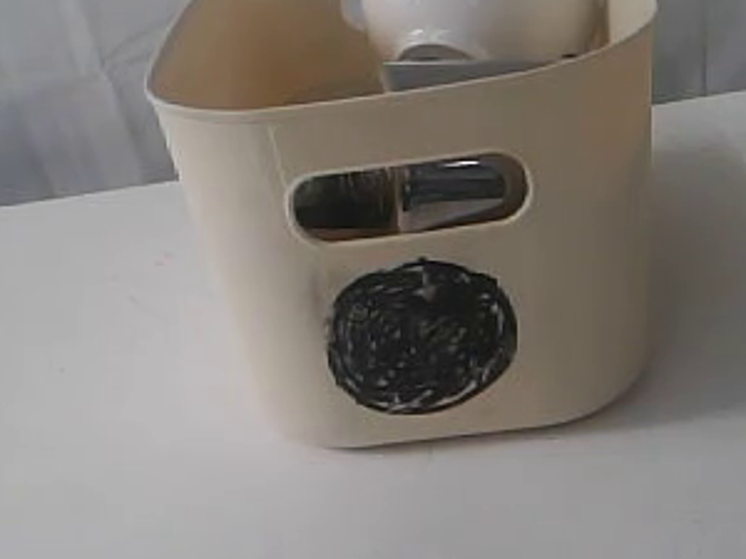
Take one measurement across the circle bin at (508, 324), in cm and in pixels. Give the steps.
Real span ≈ 15.5 cm
Opposite edges: (195, 214), (650, 143)
Span in the image = sqrt((650 - 195)^2 + (214 - 143)^2) = 461 px
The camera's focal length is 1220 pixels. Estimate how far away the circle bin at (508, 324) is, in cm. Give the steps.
Distance = focal length * real span / span in the image = 1220 * 15.5 / 461 = 41.0 cm
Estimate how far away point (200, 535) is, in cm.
43.6
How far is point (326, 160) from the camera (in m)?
0.38
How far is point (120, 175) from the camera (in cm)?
80.6
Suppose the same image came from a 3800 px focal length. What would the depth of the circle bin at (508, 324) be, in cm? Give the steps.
Distance = focal length * real span / span in the image = 3800 * 15.5 / 461 = 127.8 cm
